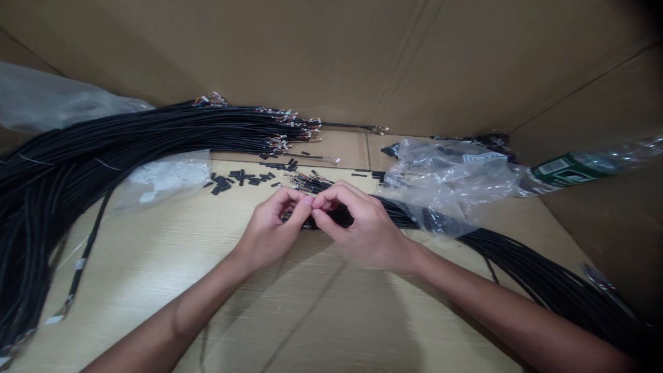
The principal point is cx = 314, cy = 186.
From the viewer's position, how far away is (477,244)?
0.892 feet

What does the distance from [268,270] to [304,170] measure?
26.1cm

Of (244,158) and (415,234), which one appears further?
(244,158)

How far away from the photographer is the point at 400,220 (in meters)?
0.299

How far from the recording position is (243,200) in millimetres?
329

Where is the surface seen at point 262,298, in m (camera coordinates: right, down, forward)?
(-0.074, 0.214, 0.235)

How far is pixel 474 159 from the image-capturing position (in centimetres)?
28.1

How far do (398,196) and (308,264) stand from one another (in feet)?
0.794

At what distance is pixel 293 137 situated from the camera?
16.37 inches

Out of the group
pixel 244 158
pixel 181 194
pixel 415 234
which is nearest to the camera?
pixel 415 234

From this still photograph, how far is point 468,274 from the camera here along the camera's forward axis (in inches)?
7.19

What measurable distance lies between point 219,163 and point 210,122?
0.377ft

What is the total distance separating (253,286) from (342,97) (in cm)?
50.1

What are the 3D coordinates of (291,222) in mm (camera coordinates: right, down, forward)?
(-27, 58, 197)

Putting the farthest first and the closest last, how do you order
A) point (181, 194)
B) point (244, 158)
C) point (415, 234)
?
point (244, 158)
point (181, 194)
point (415, 234)

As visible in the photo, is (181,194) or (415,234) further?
(181,194)

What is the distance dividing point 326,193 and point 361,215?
0.054 meters

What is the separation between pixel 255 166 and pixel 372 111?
0.330m

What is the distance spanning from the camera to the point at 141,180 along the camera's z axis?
1.169 ft

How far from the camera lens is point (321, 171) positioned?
38.0cm

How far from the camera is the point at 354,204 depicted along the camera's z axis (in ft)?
0.592

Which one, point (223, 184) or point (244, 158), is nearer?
point (223, 184)

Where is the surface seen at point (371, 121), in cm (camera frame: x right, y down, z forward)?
(14.7, -22.2, 42.3)
